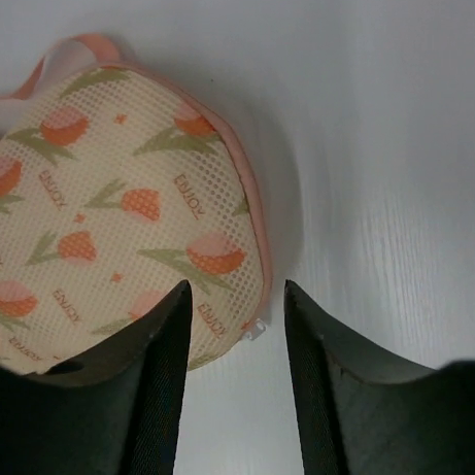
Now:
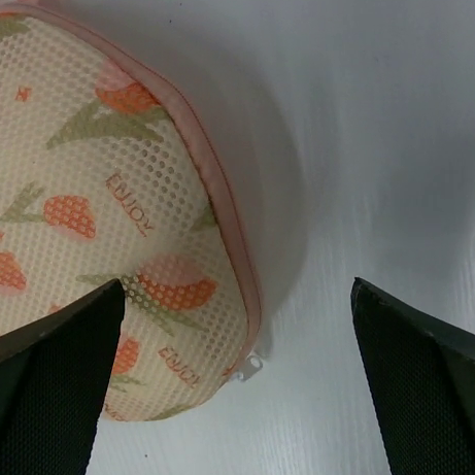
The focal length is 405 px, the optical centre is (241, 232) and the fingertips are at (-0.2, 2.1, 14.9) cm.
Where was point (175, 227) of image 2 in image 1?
[221, 212]
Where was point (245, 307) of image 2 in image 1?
[263, 272]
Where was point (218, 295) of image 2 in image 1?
[246, 262]
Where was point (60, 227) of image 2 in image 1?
[132, 212]
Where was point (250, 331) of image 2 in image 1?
[264, 292]
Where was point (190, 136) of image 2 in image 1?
[234, 153]
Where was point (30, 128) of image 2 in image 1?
[122, 141]
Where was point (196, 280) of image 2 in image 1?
[231, 251]
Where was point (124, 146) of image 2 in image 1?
[190, 157]
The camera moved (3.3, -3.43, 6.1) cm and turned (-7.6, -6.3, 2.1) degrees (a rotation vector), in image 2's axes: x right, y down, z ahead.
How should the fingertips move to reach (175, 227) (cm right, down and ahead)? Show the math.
Same point in image 1: (221, 212)
Lens distortion: small
With the camera's turn undone = (221, 212) rotated by (7.6, 6.3, -2.1) degrees = (264, 157)
Parallax in x = 264 - 175 = 89 px
Pixels from centre = 264 - 241 = 23 px
Depth = (focal length · move right - pixels from centre · move ahead) / parallax = (405 · 3.3 - 23 · 6.1) / 89 = (1336.5 - 140.3) / 89 = 1196.2 / 89 = 13.4 cm
Right of the camera = (x - centre x) · depth / focal length = (175 - 241) · 13.4 / 405 = -2.2 cm
Down from the camera = (y - centre y) · depth / focal length = (227 - 232) · 13.4 / 405 = -0.2 cm
From the fingertips = (right, down, depth) - fingertips = (-2.2, -0.2, 13.4) - (-0.2, 2.1, 14.9) = (-2.0, -2.3, -1.5) cm
Between the fingers? no
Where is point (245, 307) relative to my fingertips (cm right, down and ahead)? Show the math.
Same point in image 1: (263, 272)
Lens distortion: small
With the camera's turn undone = (263, 272) rotated by (7.6, 6.3, -2.1) degrees = (308, 217)
Parallax in y = 217 - 307 = -90 px
Pixels from centre = 217 - 232 = -15 px
Depth = (focal length · move down - pixels from centre · move ahead) / parallax = (405 · (-3.43) - (-15) · 6.1) / (-90) = (-1389.15 - (-91.5)) / (-90) = -1297.65 / (-90) = 14.4 cm
Right of the camera = (x - centre x) · depth / focal length = (245 - 241) · 14.4 / 405 = 0.1 cm
Down from the camera = (y - centre y) · depth / focal length = (307 - 232) · 14.4 / 405 = 2.7 cm
From the fingertips = (right, down, depth) - fingertips = (0.1, 2.7, 14.4) - (-0.2, 2.1, 14.9) = (0.3, 0.6, -0.5) cm
Between the fingers? yes
